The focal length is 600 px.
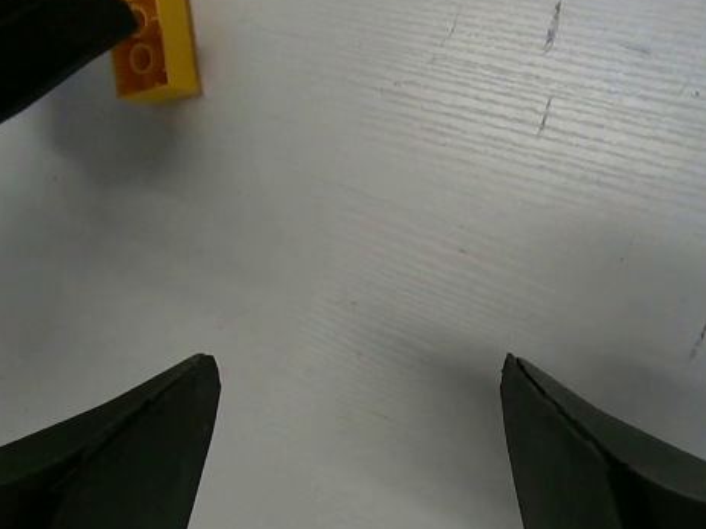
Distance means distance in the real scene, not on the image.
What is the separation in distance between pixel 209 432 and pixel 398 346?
0.450ft

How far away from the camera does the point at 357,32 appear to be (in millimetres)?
260

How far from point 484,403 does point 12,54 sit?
0.729 feet

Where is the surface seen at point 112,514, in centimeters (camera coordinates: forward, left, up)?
(9.2, 3.8, -3.9)

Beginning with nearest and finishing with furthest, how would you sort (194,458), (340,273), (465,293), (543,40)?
(194,458) < (543,40) < (465,293) < (340,273)

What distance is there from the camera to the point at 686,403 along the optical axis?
0.725 feet

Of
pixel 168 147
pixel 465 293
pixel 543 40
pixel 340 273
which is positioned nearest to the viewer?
pixel 543 40

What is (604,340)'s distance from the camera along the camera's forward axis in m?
0.231

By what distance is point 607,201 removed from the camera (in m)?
0.226

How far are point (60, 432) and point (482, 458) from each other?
0.201 m

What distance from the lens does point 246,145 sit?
0.946 feet

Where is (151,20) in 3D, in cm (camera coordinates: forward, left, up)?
(27.7, 9.0, 10.8)

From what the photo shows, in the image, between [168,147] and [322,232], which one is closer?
[322,232]

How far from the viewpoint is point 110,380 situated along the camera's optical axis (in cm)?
34.1

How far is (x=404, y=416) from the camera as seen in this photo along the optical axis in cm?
27.0

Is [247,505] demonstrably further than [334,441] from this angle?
Yes

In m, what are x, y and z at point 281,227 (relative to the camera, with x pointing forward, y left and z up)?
(0.286, 0.033, 0.017)

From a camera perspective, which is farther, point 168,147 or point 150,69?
point 168,147

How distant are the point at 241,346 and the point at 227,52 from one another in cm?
14.1

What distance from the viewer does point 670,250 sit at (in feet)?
0.718

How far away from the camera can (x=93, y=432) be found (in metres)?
0.094

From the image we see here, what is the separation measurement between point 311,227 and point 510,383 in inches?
6.16
